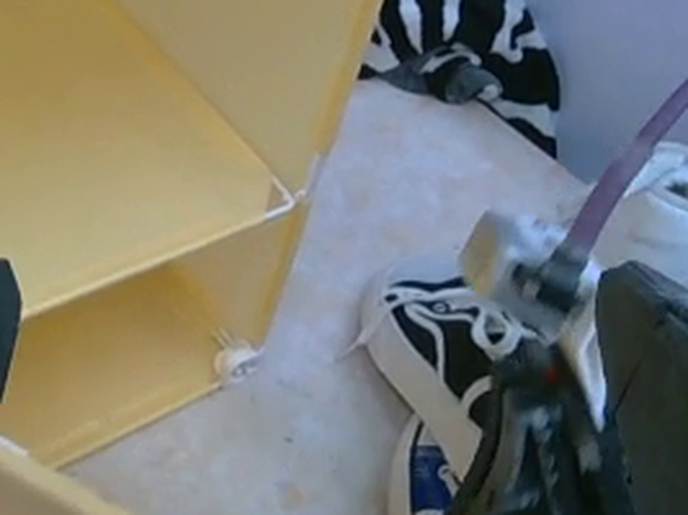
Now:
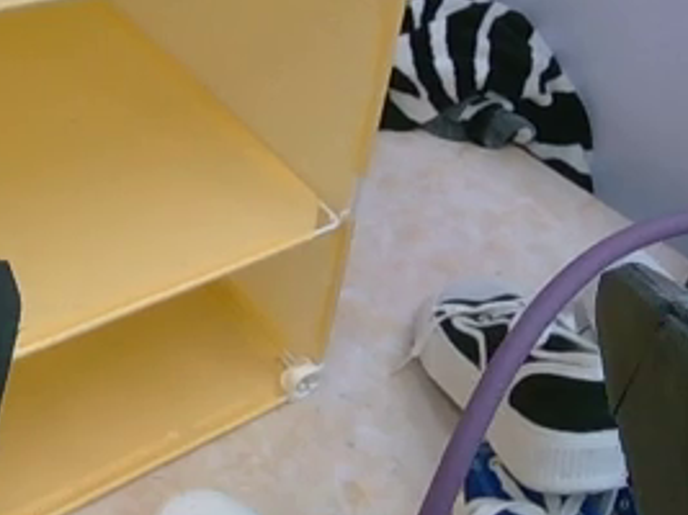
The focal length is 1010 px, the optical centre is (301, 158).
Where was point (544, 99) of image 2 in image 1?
[515, 54]
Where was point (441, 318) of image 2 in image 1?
[393, 304]
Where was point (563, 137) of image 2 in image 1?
[529, 96]
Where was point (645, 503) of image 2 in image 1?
on the gripper
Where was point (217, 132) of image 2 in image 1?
[159, 88]
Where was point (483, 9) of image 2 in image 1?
out of view
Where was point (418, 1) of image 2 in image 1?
out of view
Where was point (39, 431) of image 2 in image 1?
out of view
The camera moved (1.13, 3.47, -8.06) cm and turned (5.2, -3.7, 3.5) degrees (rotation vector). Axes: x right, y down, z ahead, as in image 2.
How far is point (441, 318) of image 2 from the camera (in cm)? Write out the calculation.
In image 1: (393, 304)
Lens distortion: small
Corrected for the turn = (393, 304) rotated by (-5.2, 3.7, -3.5) degrees = (473, 393)
Parallax in y = 393 − 318 = 75 px
Pixels from centre = 393 − 158 = 235 px
Depth = (focal length × move down − pixels from centre × move ahead) / parallax = (1010 × 3.47 − 235 × (-8.06)) / 75 = (3504.7 − (-1894.1)) / 75 = 5398.8 / 75 = 72.0 cm
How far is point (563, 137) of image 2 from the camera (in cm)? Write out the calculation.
In image 1: (529, 96)
Lens distortion: small
Corrected for the turn = (529, 96) rotated by (-5.2, 3.7, -3.5) degrees = (597, 171)
Parallax in x = 597 − 563 = 34 px
Pixels from centre = 597 − 301 = 296 px
Depth = (focal length × move right − pixels from centre × move ahead) / parallax = (1010 × 1.13 − 296 × (-8.06)) / 34 = (1141.3 − (-2385.76)) / 34 = 3527.06 / 34 = 103.7 cm
